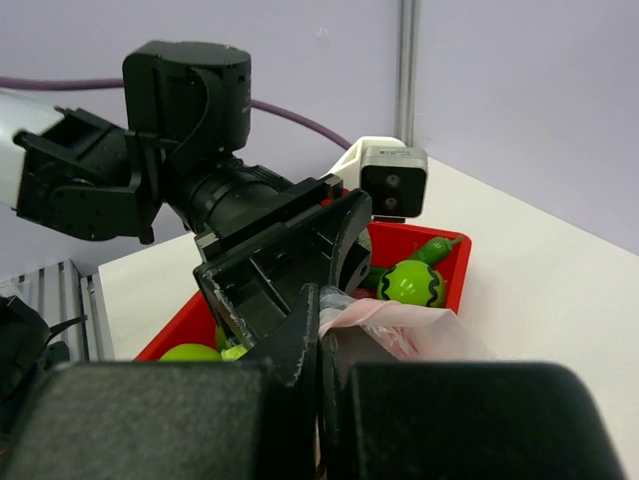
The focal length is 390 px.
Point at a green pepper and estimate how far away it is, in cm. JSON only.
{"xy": [436, 248], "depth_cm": 49.5}
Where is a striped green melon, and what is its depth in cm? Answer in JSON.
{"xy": [411, 283], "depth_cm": 44.6}
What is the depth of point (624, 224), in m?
0.566
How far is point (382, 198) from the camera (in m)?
0.260
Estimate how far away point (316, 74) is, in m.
0.735
